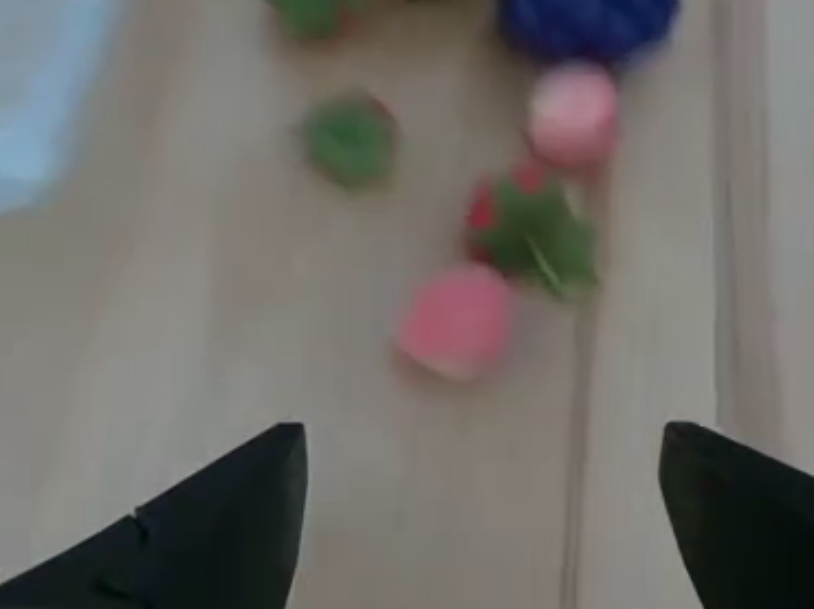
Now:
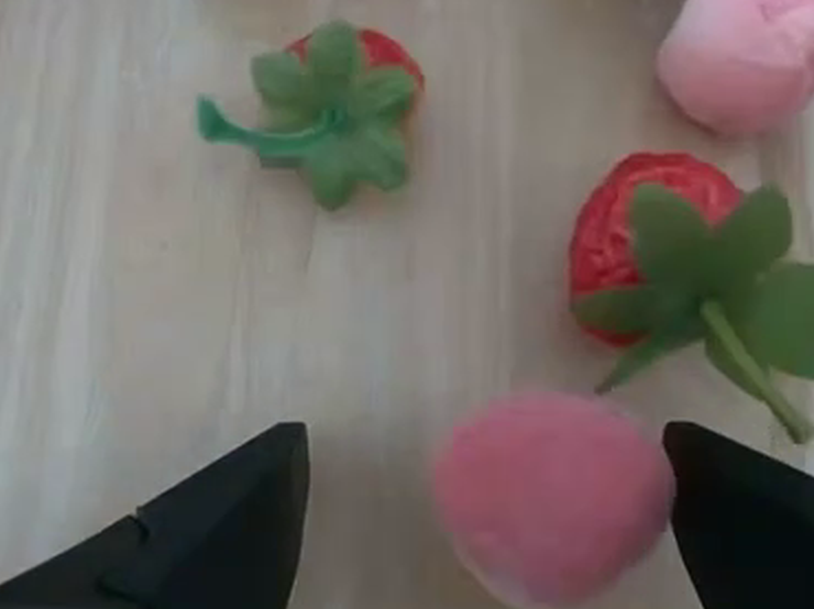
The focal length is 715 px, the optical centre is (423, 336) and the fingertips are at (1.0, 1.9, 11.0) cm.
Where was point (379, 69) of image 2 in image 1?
[374, 116]
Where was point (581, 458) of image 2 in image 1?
[474, 301]
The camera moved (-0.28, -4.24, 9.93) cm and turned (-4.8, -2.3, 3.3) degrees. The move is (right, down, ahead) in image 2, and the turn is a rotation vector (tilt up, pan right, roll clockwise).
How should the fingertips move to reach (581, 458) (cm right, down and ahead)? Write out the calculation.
Match in image 1: (474, 301)
Lens distortion: small
Corrected for the turn = (474, 301) rotated by (4.8, 2.3, -3.3) degrees = (500, 237)
Disparity in y = 237 - 458 = -221 px
Pixels from centre = 237 - 336 = -99 px
Depth = (focal length * move down - pixels from centre * move ahead) / disparity = (715 * (-4.24) - (-99) * 9.93) / (-221) = (-3031.6 - (-983.07)) / (-221) = -2048.53 / (-221) = 9.3 cm
Right of the camera = (x - centre x) * depth / focal length = (581 - 423) * 9.3 / 715 = 2.1 cm
Down from the camera = (y - centre y) * depth / focal length = (458 - 336) * 9.3 / 715 = 1.6 cm
From the fingertips = (right, down, depth) - fingertips = (2.1, 1.6, 9.3) - (1.0, 1.9, 11.0) = (1.1, -0.3, -1.7) cm
Would the fingertips close on that exact spot? yes
